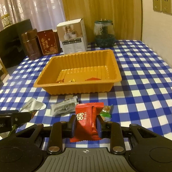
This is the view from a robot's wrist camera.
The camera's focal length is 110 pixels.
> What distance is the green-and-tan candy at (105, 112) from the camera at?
27.4 cm.
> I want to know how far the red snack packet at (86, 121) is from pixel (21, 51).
Around 94.4 cm, point to point.
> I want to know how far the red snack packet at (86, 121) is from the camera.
12.9 cm, roughly.
